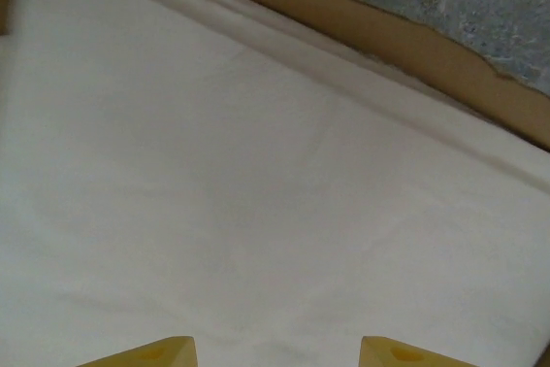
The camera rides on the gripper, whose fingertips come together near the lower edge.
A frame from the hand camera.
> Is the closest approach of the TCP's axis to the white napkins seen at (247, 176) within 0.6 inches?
Nope
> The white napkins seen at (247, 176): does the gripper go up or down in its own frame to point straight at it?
Up
